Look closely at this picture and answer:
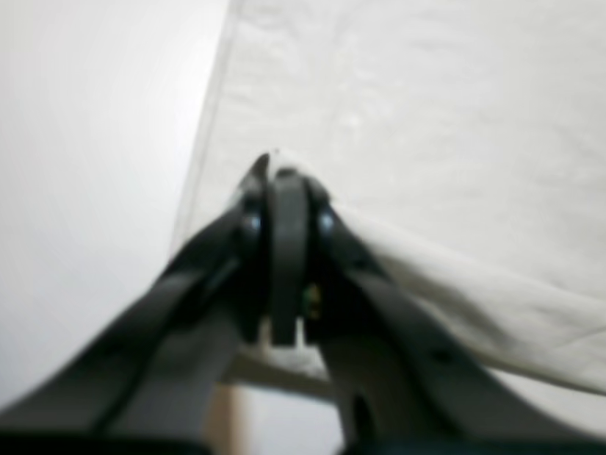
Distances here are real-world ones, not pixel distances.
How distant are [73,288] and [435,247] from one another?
162mm

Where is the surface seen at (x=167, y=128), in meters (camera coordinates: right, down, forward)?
(-0.061, -0.044, 0.175)

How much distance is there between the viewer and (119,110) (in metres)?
0.170

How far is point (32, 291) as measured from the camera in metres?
0.147

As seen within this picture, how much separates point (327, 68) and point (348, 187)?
0.063 m

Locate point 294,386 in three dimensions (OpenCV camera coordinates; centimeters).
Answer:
(-0.4, 6.8, 17.0)

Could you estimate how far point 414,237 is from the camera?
198 millimetres

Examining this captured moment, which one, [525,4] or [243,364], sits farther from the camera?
[525,4]

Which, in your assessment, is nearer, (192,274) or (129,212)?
(192,274)

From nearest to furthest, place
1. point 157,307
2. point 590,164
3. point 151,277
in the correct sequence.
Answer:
point 157,307 < point 151,277 < point 590,164

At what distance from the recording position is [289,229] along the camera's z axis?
96 mm

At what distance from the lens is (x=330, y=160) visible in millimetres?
195

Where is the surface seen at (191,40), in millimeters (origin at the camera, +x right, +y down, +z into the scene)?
(-53, -89, 186)

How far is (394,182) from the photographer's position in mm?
202

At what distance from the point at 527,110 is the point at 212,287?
0.226 meters

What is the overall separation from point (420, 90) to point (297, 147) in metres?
0.078

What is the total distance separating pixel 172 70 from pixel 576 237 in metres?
0.227

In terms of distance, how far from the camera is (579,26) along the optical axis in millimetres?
259

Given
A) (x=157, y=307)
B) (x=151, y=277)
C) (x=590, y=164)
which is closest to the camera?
(x=157, y=307)

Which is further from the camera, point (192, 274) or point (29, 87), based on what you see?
point (29, 87)

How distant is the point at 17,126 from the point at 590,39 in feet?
1.063

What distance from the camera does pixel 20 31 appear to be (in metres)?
0.164

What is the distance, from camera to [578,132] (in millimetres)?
242
